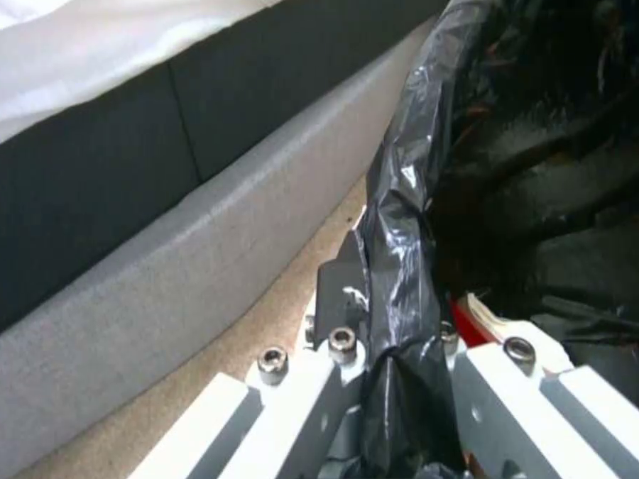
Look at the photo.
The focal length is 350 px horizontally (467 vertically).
### closer to camera: the spot at pixel column 321, row 71 or the spot at pixel column 52, row 251? Tell me briefly.
The spot at pixel column 52, row 251 sits closer.

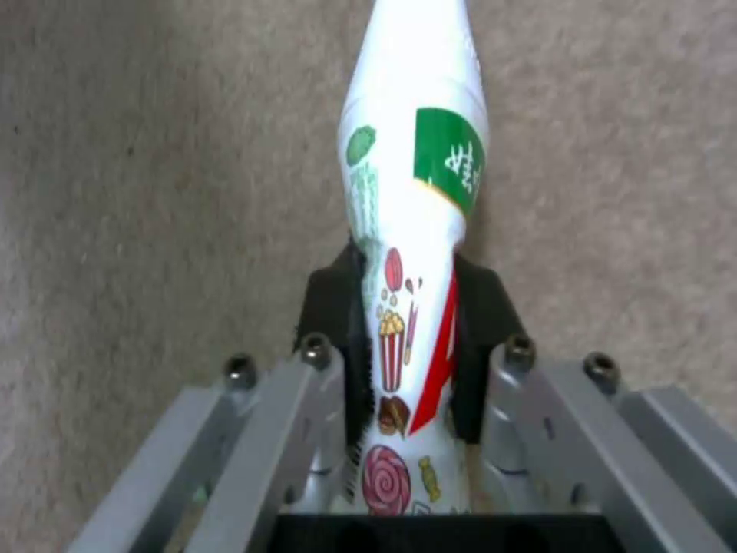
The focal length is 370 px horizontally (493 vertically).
### closer to camera: the spot at pixel column 589, row 239 or the spot at pixel column 220, row 193? Tell me briefly.
The spot at pixel column 589, row 239 sits closer.

